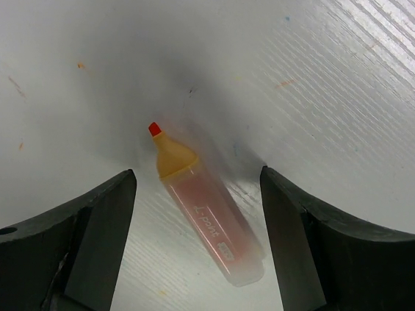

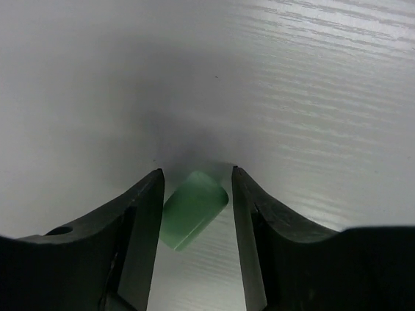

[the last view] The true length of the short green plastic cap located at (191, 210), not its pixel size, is 0.040 m.
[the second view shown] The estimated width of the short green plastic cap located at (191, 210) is 0.023 m.
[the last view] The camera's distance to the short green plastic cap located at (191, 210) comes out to 0.141 m.
